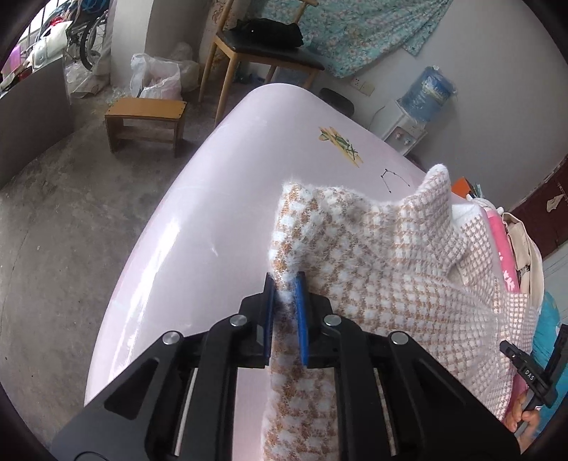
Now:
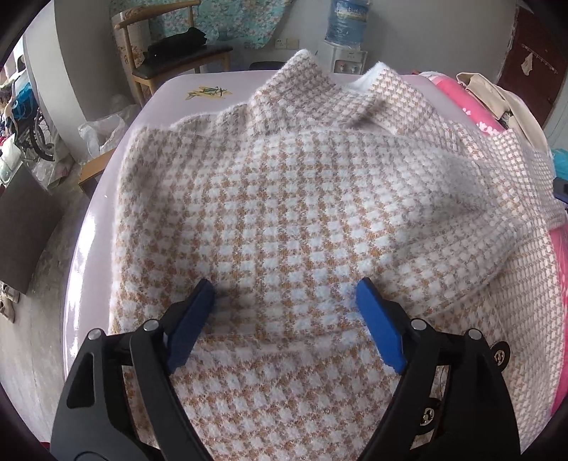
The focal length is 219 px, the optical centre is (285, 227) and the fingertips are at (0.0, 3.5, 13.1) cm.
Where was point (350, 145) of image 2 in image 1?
[458, 302]
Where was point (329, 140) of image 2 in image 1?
[451, 296]
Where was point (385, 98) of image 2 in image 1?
[470, 245]
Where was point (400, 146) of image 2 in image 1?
[474, 306]
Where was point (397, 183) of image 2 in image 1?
[471, 340]
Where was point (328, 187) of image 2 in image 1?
[441, 338]
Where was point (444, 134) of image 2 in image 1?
[488, 290]
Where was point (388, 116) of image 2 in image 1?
[467, 265]
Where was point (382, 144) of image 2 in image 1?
[469, 304]
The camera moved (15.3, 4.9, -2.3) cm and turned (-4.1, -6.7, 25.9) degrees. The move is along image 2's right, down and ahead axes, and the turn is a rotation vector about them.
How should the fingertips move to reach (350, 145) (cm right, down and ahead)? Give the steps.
Match in image 1: (458, 302)
Lens distortion: too large to triangulate
Depth ≈ 17.1 cm
Right of the camera ≈ 5.5 cm
Down from the camera ≈ -7.0 cm
From the fingertips = (right, down, depth) − fingertips = (5.5, -7.0, 17.1) − (0.0, 3.5, 13.1) = (5.5, -10.5, 4.0) cm
Would closing now pinch that exact spot? no
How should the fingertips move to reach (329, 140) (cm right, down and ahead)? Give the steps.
Match in image 1: (451, 296)
Lens distortion: too large to triangulate
Depth ≈ 17.3 cm
Right of the camera ≈ 3.8 cm
Down from the camera ≈ -7.3 cm
From the fingertips = (right, down, depth) − fingertips = (3.8, -7.3, 17.3) − (0.0, 3.5, 13.1) = (3.8, -10.8, 4.2) cm
Would closing now pinch that exact spot? no
